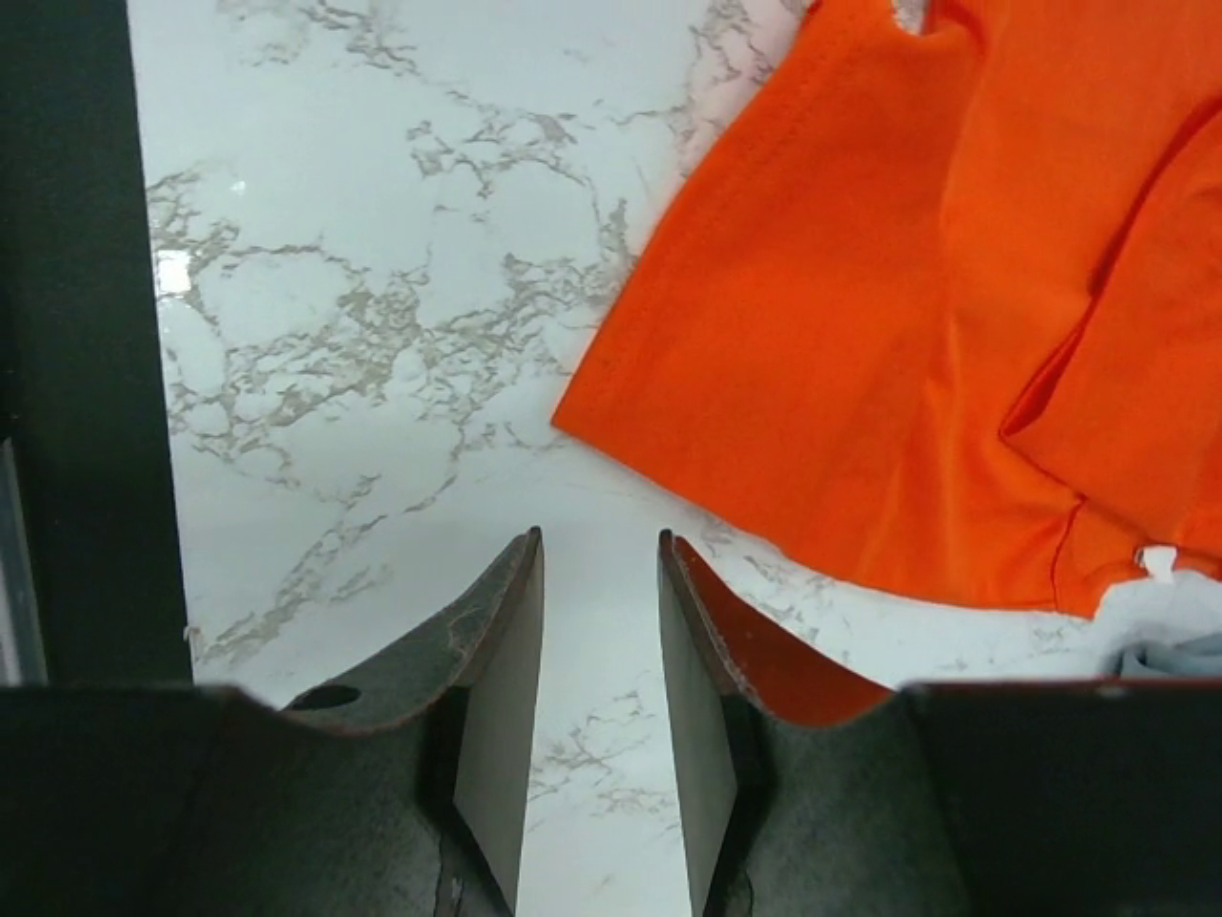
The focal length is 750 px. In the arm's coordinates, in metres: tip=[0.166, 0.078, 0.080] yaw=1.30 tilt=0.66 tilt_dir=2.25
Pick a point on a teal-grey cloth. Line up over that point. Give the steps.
Teal-grey cloth: at (1198, 658)
Spot straight below the gripper: (493, 453)
Error right in the image ≈ 0.363 m
Error up in the image ≈ -0.162 m
Image right, in the arm's axes = (cos(yaw), sin(yaw)) = (cos(1.30), sin(1.30)) = (0.267, 0.964)
Image up, in the arm's axes = (-sin(yaw), cos(yaw)) = (-0.964, 0.267)
Move = error right × image right + error up × image up = 0.363 × (0.267, 0.964) + (-0.162) × (-0.964, 0.267) = (0.253, 0.307) m
New position = tip + move = (0.166, 0.078) + (0.253, 0.307) = (0.419, 0.385) m
Length of the move = √(0.253² + 0.307²) = 0.398 m
Lined up to begin with (within 0.02 m)? 0.398 ≥ 0.02, so no
